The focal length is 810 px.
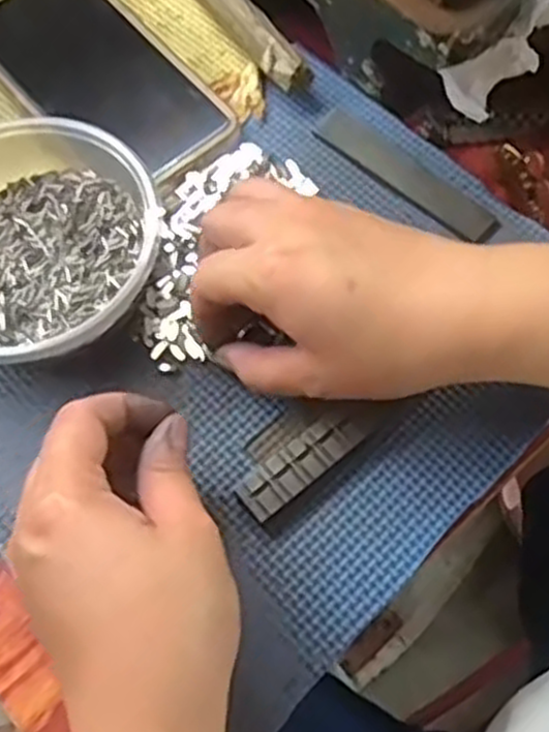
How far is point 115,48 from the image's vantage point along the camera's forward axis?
428 millimetres

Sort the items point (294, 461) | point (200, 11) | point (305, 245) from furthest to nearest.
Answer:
point (200, 11), point (294, 461), point (305, 245)

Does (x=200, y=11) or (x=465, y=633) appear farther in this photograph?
(x=465, y=633)

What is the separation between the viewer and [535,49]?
15.45 inches

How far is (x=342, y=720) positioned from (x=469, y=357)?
27.6 cm

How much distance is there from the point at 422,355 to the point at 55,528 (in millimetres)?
139

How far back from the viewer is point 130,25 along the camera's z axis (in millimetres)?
436

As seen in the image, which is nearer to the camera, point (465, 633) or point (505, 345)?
point (505, 345)

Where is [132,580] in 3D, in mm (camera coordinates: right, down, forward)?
(-42, 63, 239)

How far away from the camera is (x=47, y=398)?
0.361 metres

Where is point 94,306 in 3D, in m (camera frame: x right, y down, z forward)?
(-0.076, -0.025, 0.349)

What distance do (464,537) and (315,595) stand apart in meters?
0.800

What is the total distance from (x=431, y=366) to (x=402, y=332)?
0.018 meters

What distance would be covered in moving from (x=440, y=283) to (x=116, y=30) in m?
0.250

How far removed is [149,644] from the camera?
0.230 metres

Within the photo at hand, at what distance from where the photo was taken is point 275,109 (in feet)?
1.363

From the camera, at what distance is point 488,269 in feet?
0.949

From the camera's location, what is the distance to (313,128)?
40.8 centimetres

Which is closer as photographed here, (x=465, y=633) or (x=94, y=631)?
(x=94, y=631)

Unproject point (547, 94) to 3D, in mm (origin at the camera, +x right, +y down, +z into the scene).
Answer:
(136, -134, 403)

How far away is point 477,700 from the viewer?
0.865 meters

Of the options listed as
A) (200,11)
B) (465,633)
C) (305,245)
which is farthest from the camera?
(465,633)

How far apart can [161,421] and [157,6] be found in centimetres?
26.3
